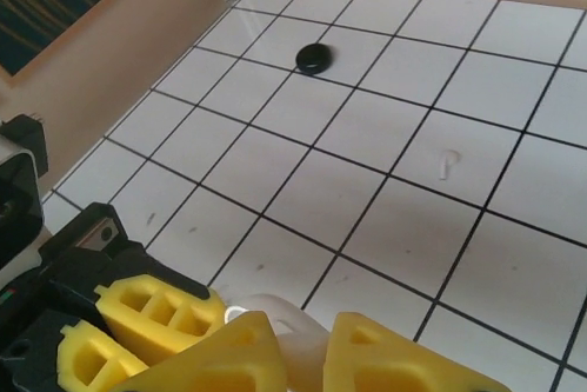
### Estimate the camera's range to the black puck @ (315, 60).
60.4 cm

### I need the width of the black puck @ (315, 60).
5.0 cm

